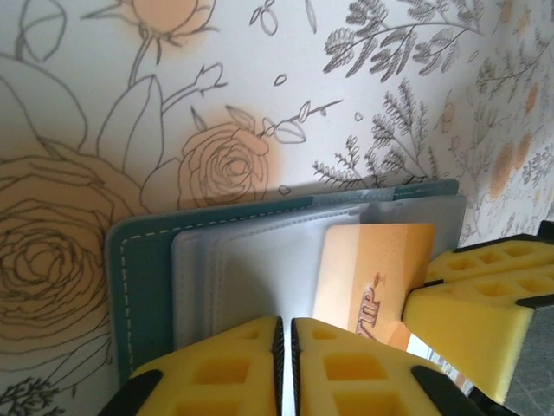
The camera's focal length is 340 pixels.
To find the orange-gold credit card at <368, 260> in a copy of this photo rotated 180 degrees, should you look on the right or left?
Left

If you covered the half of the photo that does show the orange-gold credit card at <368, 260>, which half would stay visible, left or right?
Left

